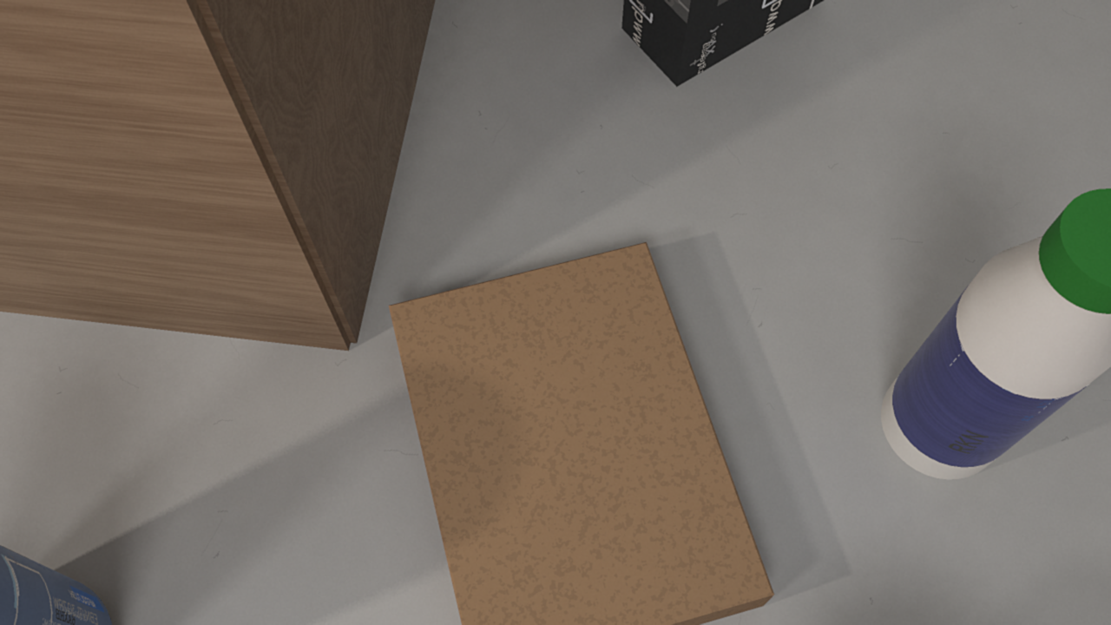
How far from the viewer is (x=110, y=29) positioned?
0.777 ft

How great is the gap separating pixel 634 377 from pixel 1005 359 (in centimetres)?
12.6

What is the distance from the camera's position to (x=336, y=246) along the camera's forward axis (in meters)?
0.35

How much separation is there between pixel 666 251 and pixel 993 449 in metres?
0.14

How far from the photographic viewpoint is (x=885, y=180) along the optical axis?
429 millimetres

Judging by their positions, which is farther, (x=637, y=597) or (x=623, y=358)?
(x=623, y=358)

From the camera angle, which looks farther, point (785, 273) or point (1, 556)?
point (785, 273)

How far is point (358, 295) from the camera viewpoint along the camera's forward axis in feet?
1.29

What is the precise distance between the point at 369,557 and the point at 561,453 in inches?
3.07

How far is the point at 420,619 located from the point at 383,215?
0.528ft

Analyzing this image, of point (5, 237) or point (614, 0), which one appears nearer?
point (5, 237)

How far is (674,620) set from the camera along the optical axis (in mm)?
330

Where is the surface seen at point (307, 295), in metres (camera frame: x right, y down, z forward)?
(-0.086, -0.006, 0.355)

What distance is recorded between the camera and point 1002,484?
37.2 centimetres

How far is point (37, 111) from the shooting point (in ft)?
0.89

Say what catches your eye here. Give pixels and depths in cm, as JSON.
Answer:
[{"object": "box", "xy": [575, 451], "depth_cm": 35.5}]

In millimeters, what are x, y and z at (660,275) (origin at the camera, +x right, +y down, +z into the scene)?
(42, -15, 410)

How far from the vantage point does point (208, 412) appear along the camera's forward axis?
1.266 ft
